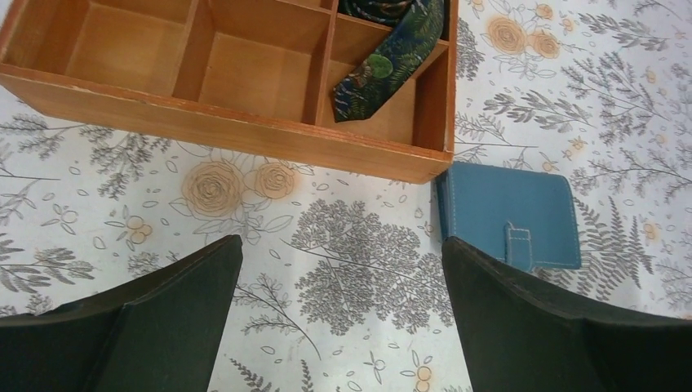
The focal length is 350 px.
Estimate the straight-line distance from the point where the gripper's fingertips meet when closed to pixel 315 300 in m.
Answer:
0.095

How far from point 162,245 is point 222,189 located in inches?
1.97

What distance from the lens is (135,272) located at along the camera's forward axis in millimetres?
211

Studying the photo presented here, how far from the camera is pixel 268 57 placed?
10.24 inches

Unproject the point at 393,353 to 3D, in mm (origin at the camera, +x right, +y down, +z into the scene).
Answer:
(30, 102, 232)

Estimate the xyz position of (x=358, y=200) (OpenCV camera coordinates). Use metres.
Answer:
(0.008, 0.001, 0.252)

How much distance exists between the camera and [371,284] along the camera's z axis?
24.0cm

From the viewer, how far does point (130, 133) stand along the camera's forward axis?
0.755 ft

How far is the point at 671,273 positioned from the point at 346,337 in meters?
0.285

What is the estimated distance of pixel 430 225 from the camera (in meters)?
0.259

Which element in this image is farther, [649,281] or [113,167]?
[649,281]

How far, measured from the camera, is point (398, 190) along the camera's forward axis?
0.260 meters

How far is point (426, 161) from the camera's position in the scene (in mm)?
221

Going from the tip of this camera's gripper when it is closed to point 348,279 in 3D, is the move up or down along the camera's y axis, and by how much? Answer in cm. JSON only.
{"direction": "down", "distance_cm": 3.5}

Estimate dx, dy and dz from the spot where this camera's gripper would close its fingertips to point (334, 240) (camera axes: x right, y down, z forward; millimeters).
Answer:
(-7, 9, 92)

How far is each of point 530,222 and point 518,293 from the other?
184 mm

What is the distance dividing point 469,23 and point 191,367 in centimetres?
33.4

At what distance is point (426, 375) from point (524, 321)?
17.4 cm

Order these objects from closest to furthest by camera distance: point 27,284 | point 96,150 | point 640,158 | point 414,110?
1. point 27,284
2. point 96,150
3. point 414,110
4. point 640,158

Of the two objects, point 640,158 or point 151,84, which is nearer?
point 151,84

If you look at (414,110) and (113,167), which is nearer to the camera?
(113,167)

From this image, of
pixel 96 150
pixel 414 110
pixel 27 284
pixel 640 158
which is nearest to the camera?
pixel 27 284

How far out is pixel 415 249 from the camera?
0.827 ft

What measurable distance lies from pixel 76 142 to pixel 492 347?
259mm

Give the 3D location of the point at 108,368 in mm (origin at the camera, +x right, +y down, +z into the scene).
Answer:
(-46, 33, 67)

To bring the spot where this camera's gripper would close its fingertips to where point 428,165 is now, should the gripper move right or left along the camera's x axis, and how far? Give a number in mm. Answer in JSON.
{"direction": "right", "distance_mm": 54}

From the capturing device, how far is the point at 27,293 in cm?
19.8
